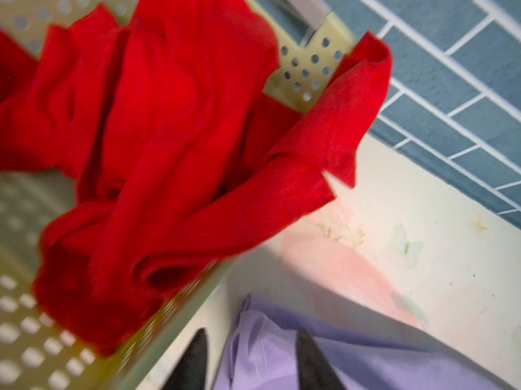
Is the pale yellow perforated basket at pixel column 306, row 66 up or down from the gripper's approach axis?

Up.

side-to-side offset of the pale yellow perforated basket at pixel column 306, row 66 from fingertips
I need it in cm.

5.6 centimetres to the right.

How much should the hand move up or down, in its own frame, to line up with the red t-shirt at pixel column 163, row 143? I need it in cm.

5.7 centimetres up.

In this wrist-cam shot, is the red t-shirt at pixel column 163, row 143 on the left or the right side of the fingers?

Left.

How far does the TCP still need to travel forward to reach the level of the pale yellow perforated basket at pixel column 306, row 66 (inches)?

7.4 inches.

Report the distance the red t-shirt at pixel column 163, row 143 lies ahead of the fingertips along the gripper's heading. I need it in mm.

69 millimetres.

